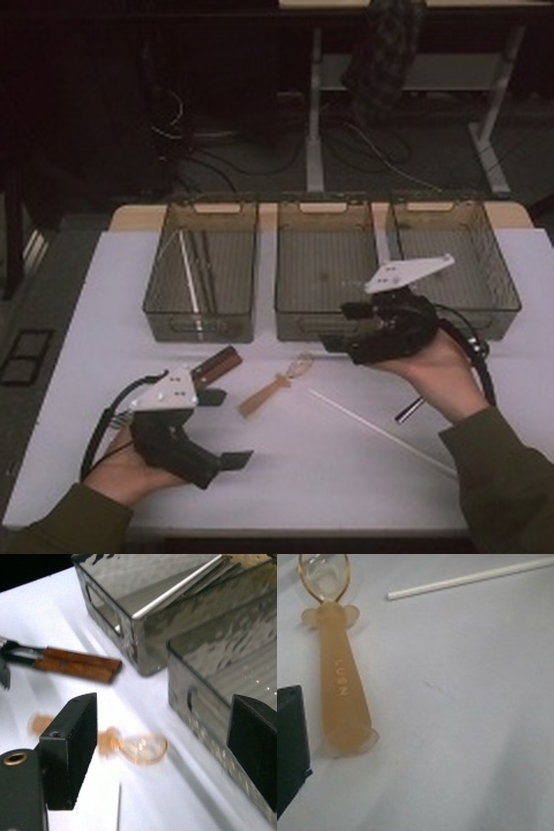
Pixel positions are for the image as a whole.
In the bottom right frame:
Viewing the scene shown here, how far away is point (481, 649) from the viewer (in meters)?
0.191

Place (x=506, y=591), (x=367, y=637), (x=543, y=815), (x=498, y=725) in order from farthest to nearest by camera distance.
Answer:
(x=506, y=591) → (x=367, y=637) → (x=498, y=725) → (x=543, y=815)

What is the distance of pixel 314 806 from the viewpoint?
13.3 centimetres

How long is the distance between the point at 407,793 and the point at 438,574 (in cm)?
14.5

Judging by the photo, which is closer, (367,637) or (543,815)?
(543,815)

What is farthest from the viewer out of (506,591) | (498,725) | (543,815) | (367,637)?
(506,591)

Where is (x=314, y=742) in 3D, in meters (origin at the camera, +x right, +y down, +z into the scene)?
(-0.040, 0.020, 0.148)

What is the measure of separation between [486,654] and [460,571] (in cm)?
7.5

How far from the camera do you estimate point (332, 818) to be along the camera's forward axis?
13.1 cm

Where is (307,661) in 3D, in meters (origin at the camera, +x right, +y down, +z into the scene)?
(-0.050, -0.015, 0.173)

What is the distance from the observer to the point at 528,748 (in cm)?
15.7

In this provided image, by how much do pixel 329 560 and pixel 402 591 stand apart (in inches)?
2.08

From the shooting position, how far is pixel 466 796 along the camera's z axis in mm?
141

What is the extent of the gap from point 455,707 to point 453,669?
2.3cm

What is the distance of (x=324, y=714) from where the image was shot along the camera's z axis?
0.141m

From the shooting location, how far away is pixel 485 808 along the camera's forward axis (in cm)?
13.9

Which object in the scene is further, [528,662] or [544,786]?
[528,662]

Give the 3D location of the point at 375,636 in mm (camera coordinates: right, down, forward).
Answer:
(-20, -29, 188)

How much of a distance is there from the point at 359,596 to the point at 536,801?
14.2 cm

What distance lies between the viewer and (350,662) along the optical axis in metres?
0.158

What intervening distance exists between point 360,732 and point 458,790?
4.4 centimetres

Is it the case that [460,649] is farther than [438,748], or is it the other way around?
[460,649]

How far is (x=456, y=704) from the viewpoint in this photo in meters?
0.167
